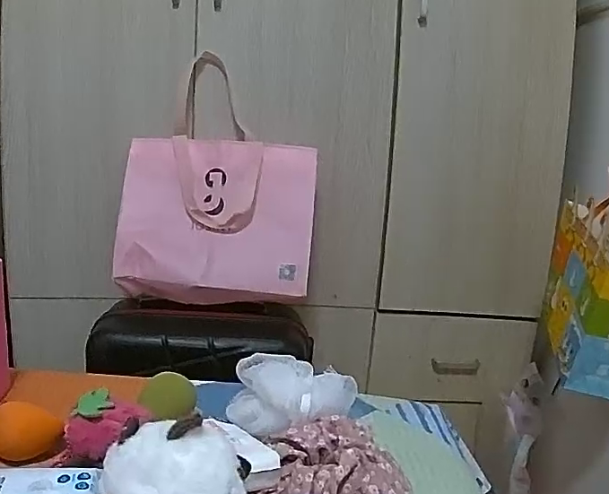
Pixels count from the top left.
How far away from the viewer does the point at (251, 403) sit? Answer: Around 0.431 metres.
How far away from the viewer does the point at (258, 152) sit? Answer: Around 1.088 metres.
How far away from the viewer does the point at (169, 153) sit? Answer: Around 1.086 metres.
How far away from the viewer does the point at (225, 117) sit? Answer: Around 1.141 metres.
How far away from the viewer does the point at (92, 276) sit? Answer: Around 1.177 metres.
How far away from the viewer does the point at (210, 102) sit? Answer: Around 1.133 metres.
